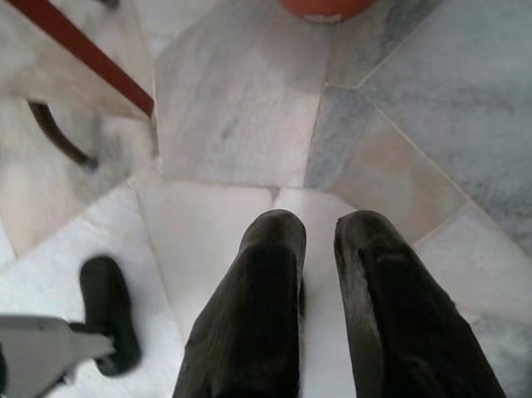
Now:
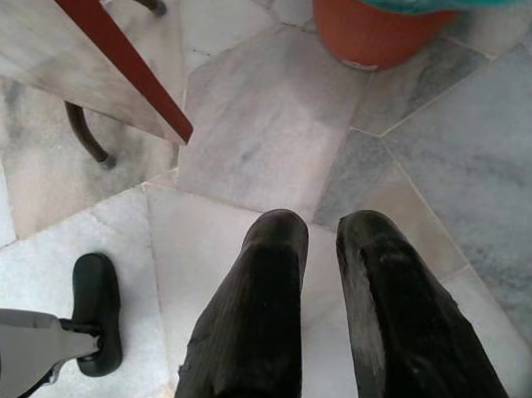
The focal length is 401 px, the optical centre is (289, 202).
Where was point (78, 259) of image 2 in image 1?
[80, 265]
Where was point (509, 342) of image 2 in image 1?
[525, 272]
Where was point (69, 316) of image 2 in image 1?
[81, 322]
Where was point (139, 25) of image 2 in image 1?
[96, 21]
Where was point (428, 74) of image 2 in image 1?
[396, 14]
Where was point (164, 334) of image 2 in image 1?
[177, 325]
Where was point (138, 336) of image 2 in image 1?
[153, 331]
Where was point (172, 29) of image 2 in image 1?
[129, 18]
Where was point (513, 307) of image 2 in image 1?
[524, 236]
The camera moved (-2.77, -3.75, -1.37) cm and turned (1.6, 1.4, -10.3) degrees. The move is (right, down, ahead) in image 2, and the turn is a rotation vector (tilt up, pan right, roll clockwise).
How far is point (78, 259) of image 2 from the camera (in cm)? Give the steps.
In image 1: (80, 265)
Lens distortion: small
Without the rotation = (80, 265) rotated by (-1.6, -1.4, 10.3) degrees = (58, 237)
Shift in y = 237 - 259 = -22 px
Pixels from centre = 237 - 202 = 35 px
Depth = (focal length × move down - pixels from centre × move ahead) / shift = (401 × (-3.75) - 35 × (-1.37)) / (-22) = (-1503.75 - (-47.95)) / (-22) = -1455.8 / (-22) = 66.2 cm
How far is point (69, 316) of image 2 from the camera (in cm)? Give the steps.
In image 1: (81, 322)
Lens distortion: small
Without the rotation = (81, 322) rotated by (-1.6, -1.4, 10.3) degrees = (47, 295)
Shift in x = 47 - 69 = -22 px
Pixels from centre = 47 - 289 = -242 px
Depth = (focal length × move right - pixels from centre × move ahead) / shift = (401 × (-2.77) - (-242) × (-1.37)) / (-22) = (-1110.77 - 331.54) / (-22) = -1442.31 / (-22) = 65.6 cm
